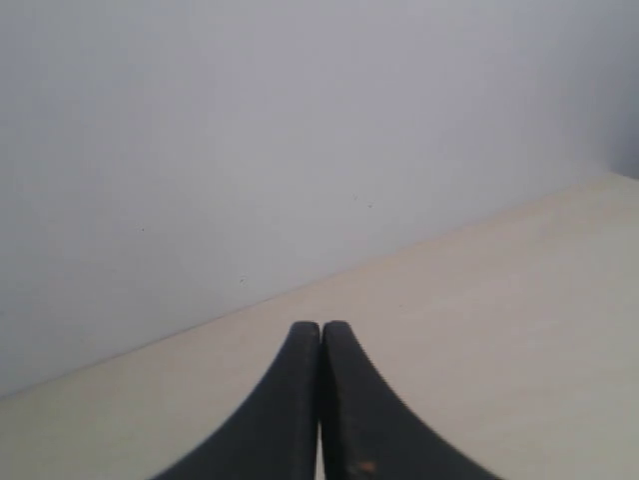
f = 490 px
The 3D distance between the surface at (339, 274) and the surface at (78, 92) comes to 40.3 cm.
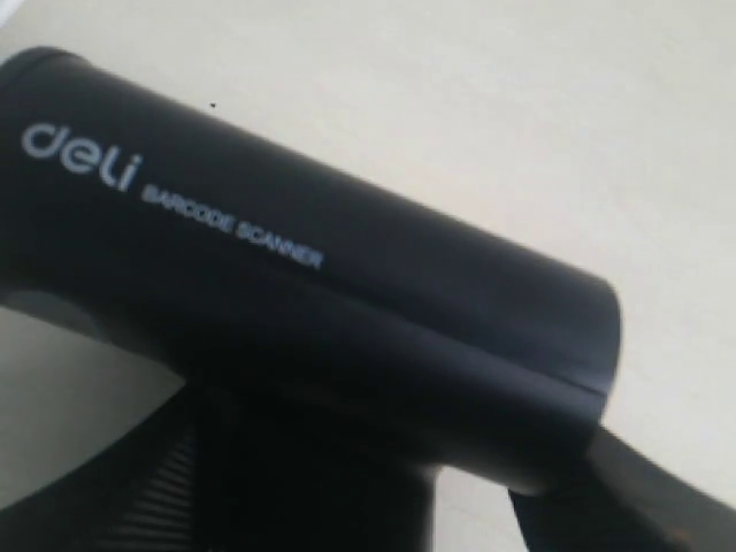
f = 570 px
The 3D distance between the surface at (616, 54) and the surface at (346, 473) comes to 16.8 cm.
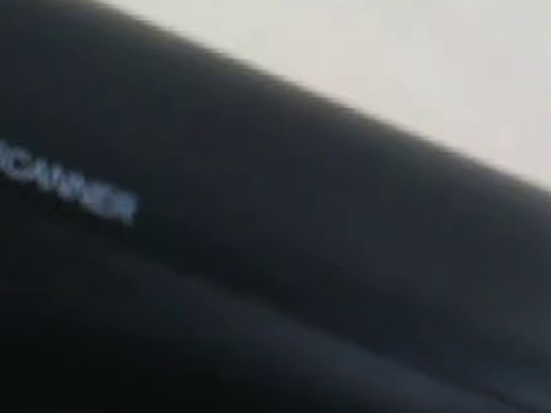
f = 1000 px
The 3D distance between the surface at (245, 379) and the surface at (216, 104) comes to 2.3 cm.
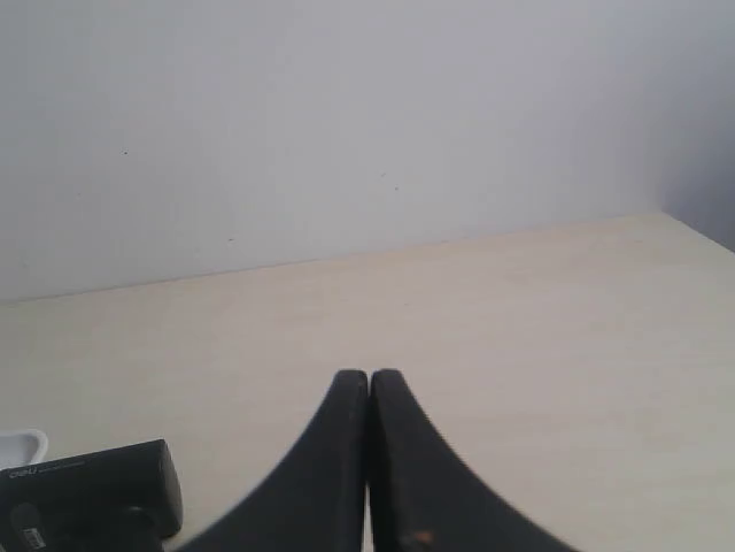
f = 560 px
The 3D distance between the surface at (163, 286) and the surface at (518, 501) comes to 48.8 cm.
